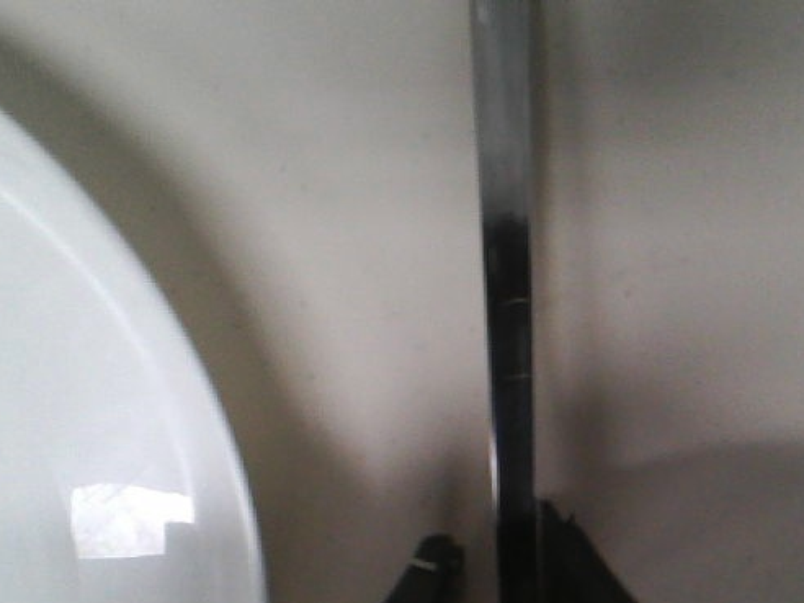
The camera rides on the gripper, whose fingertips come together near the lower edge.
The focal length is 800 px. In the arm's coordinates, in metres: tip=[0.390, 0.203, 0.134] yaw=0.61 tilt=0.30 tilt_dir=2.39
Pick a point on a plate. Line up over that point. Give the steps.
Plate: at (121, 587)
Going straight down, the gripper lands at: (516, 572)
Offset right in the picture ~ -0.060 m
Offset up in the picture ~ 0.001 m
Picture right, in the arm's axes = (cos(yaw), sin(yaw)) = (cos(0.61), sin(0.61)) = (0.820, 0.573)
Picture up, in the arm's axes = (-sin(yaw), cos(yaw)) = (-0.573, 0.820)
Move = offset right * picture right + offset up * picture up = -0.060 * (0.820, 0.573) + 0.001 * (-0.573, 0.820) = (-0.050, -0.034) m
New position = tip + move = (0.390, 0.203) + (-0.050, -0.034) = (0.340, 0.169) m
Distance to move = sqrt((-0.050)**2 + (-0.034)**2) = 0.060 m
Already lined up (within 0.02 m)? 0.060 >= 0.02, so no
